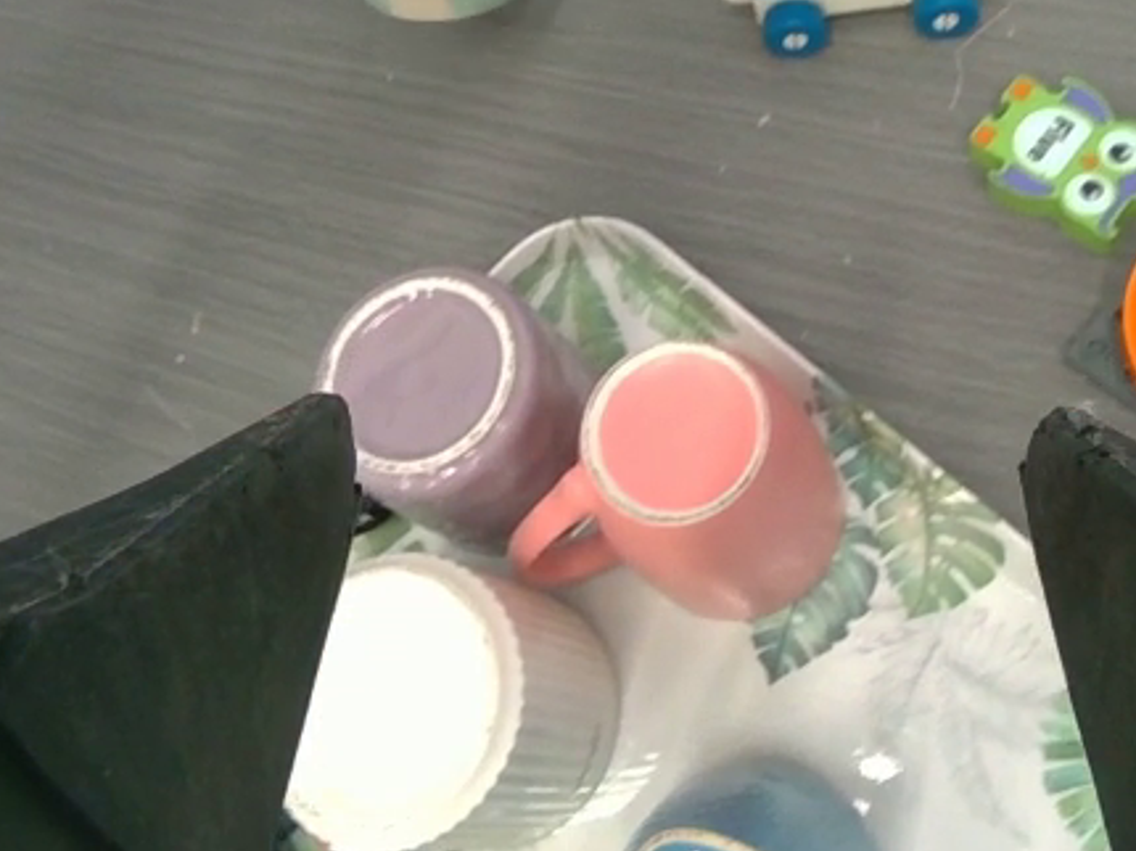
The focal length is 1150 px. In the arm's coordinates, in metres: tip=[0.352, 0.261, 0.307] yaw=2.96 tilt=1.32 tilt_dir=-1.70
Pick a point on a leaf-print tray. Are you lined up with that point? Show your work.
Leaf-print tray: pixel (891, 683)
Spot straight below the gripper: (862, 685)
Offset right in the picture ≈ 0.010 m
Offset up in the picture ≈ 0.001 m
Picture right, in the arm's axes = (cos(yaw), sin(yaw)) = (cos(2.96), sin(2.96)) = (-0.984, 0.181)
Picture up, in the arm's axes = (-sin(yaw), cos(yaw)) = (-0.181, -0.984)
Move = offset right × picture right + offset up × picture up = 0.010 × (-0.984, 0.181) + 0.001 × (-0.181, -0.984) = (-0.010, 0.001) m
Goal = tip + move = (0.352, 0.261) + (-0.010, 0.001) = (0.342, 0.262) m
Length of the move = √((-0.010)² + 0.001²) = 0.010 m
Lined up (within 0.02 m)? 0.010 < 0.02, so yes
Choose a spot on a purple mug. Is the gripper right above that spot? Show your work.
Purple mug: pixel (455, 373)
Spot straight below the gripper: (862, 685)
Offset right in the picture ≈ -0.123 m
Offset up in the picture ≈ 0.091 m
Picture right, in the arm's axes = (cos(yaw), sin(yaw)) = (cos(2.96), sin(2.96)) = (-0.984, 0.181)
Picture up, in the arm's axes = (-sin(yaw), cos(yaw)) = (-0.181, -0.984)
Move = offset right × picture right + offset up × picture up = -0.123 × (-0.984, 0.181) + 0.091 × (-0.181, -0.984) = (0.105, -0.112) m
Goal = tip + move = (0.352, 0.261) + (0.105, -0.112) = (0.457, 0.149) m
Length of the move = √(0.105² + (-0.112)²) = 0.154 m
Lined up (within 0.02 m)? 0.154 ≥ 0.02, so no
